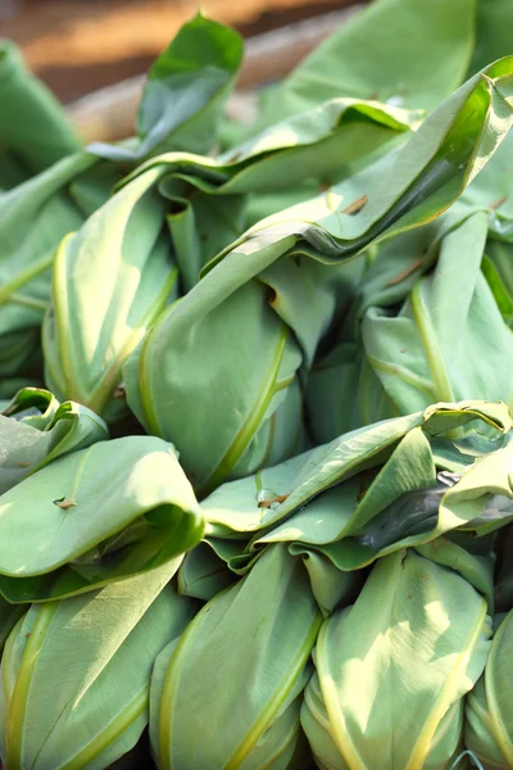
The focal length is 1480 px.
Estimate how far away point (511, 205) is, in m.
0.981
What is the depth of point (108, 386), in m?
0.919
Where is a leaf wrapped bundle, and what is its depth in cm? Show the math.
Location: (240, 676)
Opposite edges: (191, 769), (294, 558)
Size in the image = √((294 - 191)² + (769 - 558)²) = 235 px
True size ≈ 13.0 cm
Depth = focal length · true size / size in the image = 1480 · 13.0 / 235 = 81.9 cm
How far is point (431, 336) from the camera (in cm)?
87.8
